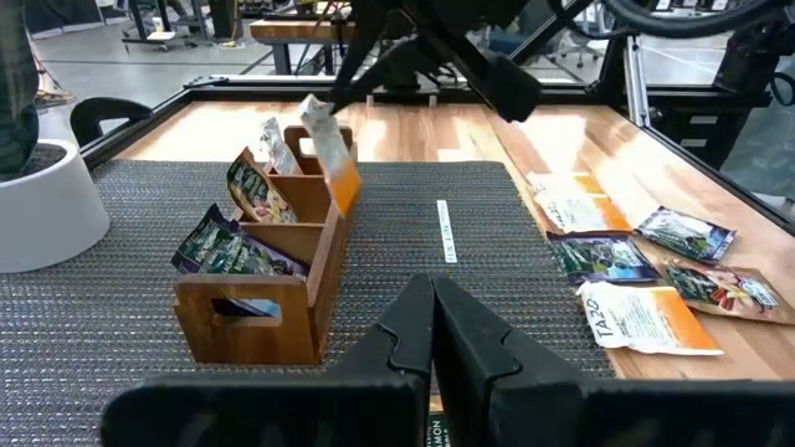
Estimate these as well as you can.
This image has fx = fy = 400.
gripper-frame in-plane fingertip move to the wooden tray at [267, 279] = left 3.3 in; down 1.8 in
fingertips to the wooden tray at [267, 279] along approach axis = 3.9 in
